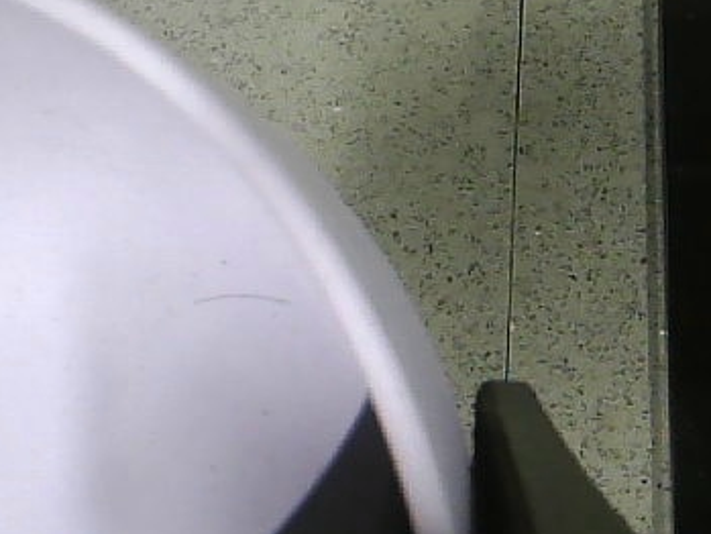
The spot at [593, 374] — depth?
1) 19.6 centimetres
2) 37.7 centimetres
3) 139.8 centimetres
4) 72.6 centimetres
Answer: 2)
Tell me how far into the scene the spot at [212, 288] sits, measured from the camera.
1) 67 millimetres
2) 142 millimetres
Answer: 2)
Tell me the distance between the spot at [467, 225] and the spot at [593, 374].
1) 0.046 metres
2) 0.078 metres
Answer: 2)
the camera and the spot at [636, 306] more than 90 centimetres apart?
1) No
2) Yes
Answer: 1)
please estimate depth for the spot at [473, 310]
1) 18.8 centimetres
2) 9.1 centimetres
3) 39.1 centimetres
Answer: 3)
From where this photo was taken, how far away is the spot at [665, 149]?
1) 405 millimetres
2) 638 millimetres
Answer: 1)
